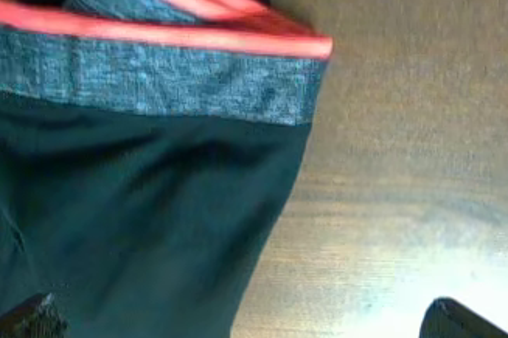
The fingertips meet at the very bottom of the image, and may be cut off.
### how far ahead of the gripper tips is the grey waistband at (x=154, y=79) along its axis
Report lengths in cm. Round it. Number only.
19

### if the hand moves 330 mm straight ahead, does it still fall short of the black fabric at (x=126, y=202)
no

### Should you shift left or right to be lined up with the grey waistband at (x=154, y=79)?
left

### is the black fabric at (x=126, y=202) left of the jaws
yes

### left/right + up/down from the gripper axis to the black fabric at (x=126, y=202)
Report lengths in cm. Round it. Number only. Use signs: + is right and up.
-7, -8

